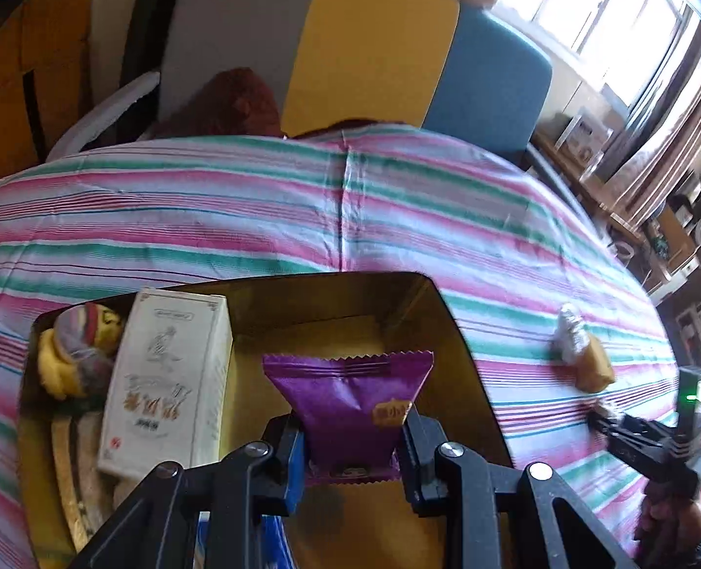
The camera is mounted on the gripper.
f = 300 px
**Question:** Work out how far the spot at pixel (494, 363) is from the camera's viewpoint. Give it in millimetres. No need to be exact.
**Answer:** 239 mm.

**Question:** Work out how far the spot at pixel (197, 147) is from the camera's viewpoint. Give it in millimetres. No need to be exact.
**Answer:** 298 mm.

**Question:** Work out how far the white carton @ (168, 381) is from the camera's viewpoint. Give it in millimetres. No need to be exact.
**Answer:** 111 mm.

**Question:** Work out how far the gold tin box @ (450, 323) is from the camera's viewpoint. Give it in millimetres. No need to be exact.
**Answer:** 179 mm.

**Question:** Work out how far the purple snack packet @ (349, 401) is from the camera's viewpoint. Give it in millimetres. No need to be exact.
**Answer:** 85 mm.

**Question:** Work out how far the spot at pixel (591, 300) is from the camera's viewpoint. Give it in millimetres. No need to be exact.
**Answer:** 369 mm.

